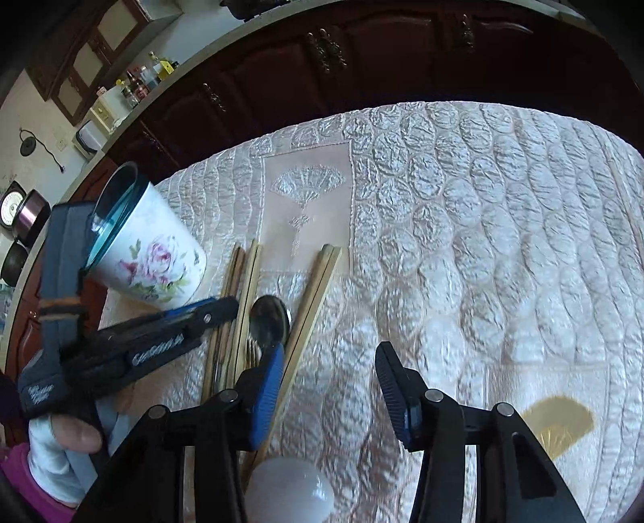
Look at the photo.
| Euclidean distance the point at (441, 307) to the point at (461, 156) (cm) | 13.2 |
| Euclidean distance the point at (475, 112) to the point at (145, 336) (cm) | 29.7 |
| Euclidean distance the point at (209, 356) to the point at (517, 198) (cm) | 28.8 |
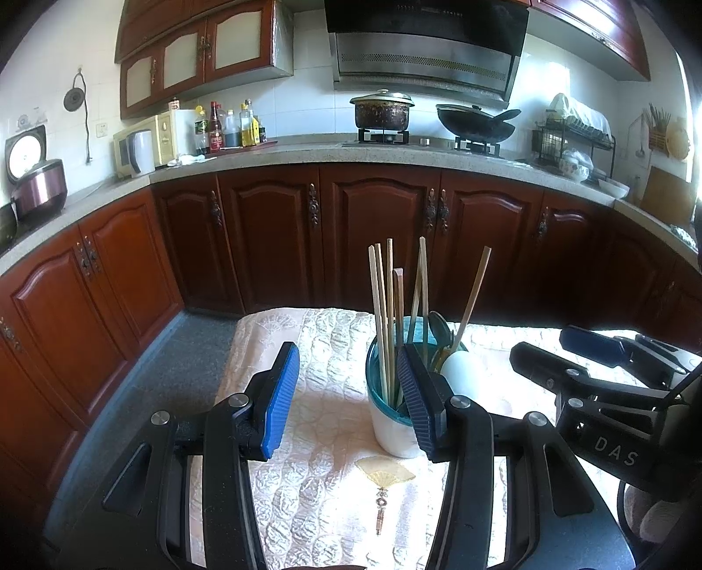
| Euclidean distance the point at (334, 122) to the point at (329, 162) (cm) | 58.4 |
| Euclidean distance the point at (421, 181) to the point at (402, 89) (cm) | 67.4 |
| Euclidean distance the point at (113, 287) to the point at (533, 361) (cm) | 122.3 |
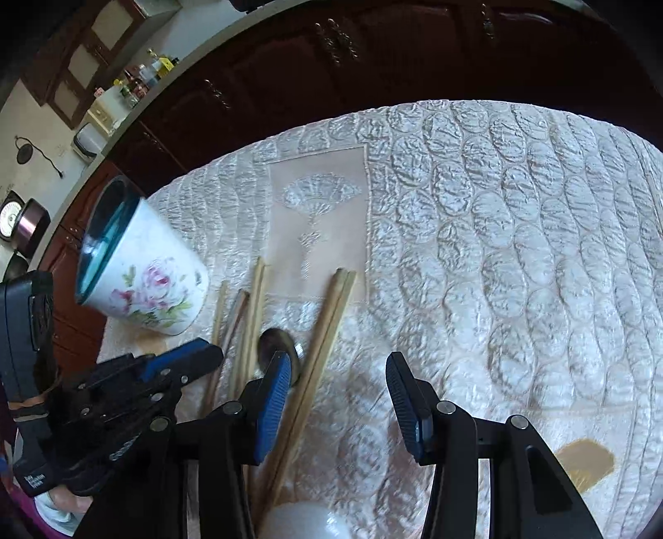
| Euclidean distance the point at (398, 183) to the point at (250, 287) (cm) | 14.8 |
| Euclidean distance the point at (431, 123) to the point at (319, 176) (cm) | 10.7 |
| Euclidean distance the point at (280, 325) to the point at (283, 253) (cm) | 6.2 |
